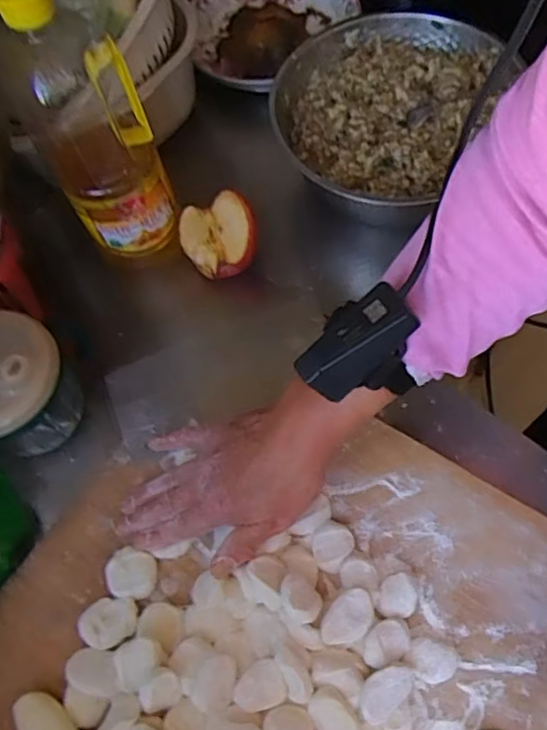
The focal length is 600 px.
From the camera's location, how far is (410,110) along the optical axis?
58.9cm

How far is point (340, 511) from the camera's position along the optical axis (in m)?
0.46

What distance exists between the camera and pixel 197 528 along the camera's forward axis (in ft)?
1.46

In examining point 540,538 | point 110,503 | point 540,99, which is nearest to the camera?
point 540,99

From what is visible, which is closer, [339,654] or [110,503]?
[339,654]

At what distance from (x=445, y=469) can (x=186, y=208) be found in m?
0.34

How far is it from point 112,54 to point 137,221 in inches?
5.00

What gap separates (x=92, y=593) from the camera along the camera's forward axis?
0.46 metres

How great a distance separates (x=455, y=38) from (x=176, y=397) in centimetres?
44.2

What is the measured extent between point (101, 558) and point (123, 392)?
141 millimetres

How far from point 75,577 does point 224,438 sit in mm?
161

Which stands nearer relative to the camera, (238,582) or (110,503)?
(238,582)

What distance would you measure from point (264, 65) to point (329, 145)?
0.516 ft

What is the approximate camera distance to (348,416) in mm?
388

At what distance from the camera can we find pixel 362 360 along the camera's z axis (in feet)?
1.11

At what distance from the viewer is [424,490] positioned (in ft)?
1.50

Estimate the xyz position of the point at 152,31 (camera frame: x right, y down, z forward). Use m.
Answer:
(-0.104, -0.292, 0.592)

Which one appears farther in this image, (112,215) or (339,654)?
(112,215)

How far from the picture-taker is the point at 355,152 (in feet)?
1.89

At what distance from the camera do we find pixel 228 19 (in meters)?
0.76

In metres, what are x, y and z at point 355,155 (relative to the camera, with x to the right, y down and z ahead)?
(0.078, -0.190, 0.576)

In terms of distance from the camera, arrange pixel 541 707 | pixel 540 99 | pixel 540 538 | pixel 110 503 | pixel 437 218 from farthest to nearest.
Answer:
pixel 110 503, pixel 540 538, pixel 541 707, pixel 437 218, pixel 540 99

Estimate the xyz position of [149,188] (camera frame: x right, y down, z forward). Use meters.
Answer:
(-0.102, -0.145, 0.547)
